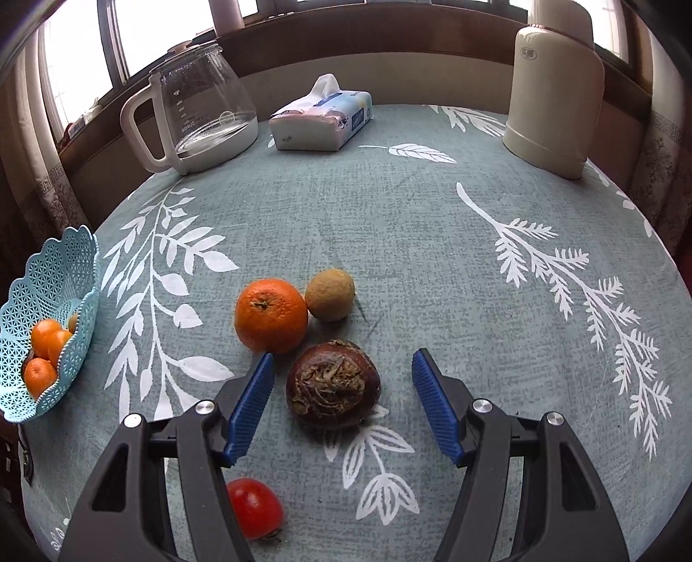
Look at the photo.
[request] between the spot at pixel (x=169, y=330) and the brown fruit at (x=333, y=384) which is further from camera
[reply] The spot at pixel (x=169, y=330).
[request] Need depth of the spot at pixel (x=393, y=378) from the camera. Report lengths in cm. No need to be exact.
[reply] 12 centimetres.
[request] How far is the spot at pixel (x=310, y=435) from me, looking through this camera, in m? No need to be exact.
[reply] 0.11 metres.
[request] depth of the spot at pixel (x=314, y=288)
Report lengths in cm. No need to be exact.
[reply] 14 centimetres.
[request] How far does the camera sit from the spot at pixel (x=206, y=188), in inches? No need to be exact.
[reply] 10 inches.
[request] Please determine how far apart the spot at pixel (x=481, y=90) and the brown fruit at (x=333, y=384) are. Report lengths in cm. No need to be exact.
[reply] 59 centimetres.
